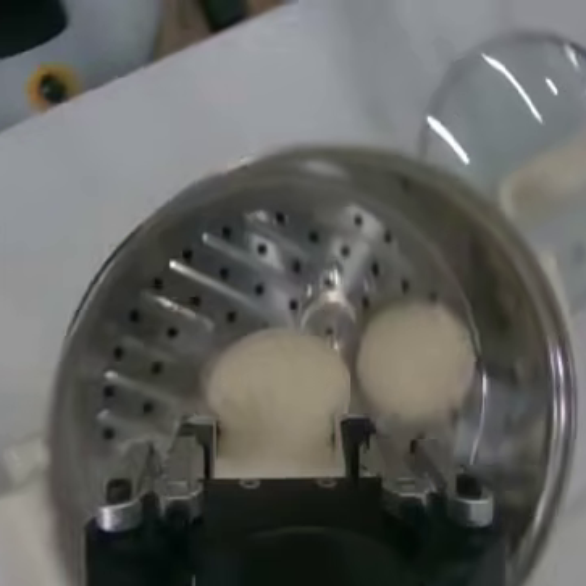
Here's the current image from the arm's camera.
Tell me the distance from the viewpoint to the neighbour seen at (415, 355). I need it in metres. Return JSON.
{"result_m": 0.318}
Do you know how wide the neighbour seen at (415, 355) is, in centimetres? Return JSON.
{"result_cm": 7.1}
